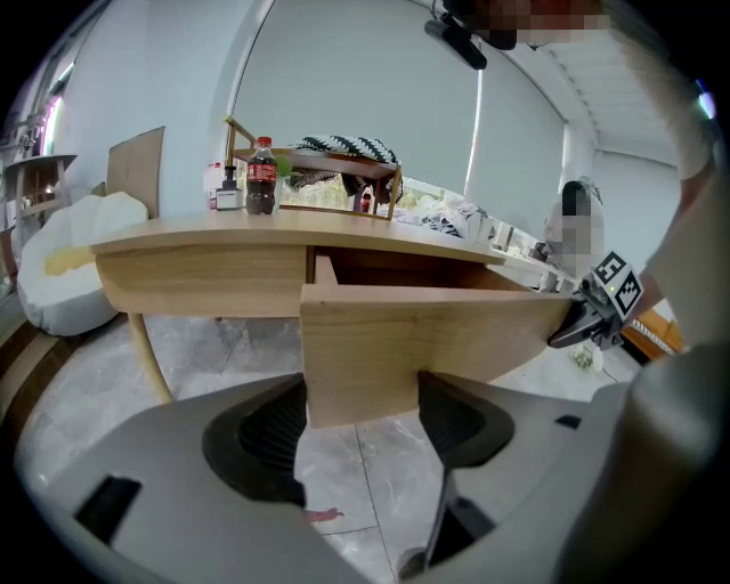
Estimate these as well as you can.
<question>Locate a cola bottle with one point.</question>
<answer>(x=261, y=176)</answer>
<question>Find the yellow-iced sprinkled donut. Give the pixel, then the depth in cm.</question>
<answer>This image doesn't seem to have a yellow-iced sprinkled donut in it.</answer>
